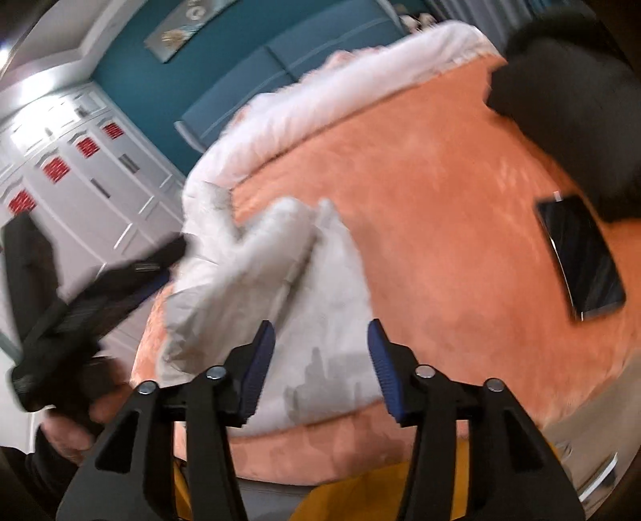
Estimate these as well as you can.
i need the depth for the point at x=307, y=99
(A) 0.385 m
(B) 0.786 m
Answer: B
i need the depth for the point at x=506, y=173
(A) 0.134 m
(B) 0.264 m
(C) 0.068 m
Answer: B
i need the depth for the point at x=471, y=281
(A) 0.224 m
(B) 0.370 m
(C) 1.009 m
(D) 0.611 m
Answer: A
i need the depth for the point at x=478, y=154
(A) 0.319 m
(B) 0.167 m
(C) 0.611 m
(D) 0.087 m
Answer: A
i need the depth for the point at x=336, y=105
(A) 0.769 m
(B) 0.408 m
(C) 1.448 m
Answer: A
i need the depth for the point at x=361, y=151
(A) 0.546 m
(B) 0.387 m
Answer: A
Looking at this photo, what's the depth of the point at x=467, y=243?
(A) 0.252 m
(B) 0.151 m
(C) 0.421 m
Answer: A
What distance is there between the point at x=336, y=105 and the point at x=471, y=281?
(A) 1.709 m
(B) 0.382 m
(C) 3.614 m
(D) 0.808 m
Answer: D
